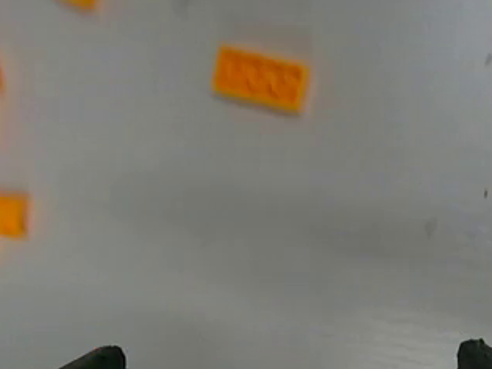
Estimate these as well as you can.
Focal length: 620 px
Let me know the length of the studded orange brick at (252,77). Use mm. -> The actual length of the studded orange brick at (252,77) is close to 34 mm.
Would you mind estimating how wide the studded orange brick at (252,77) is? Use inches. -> The studded orange brick at (252,77) measures 0.7 in across.
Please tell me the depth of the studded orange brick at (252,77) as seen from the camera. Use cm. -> Looking through the camera, the studded orange brick at (252,77) is about 21.9 cm away.
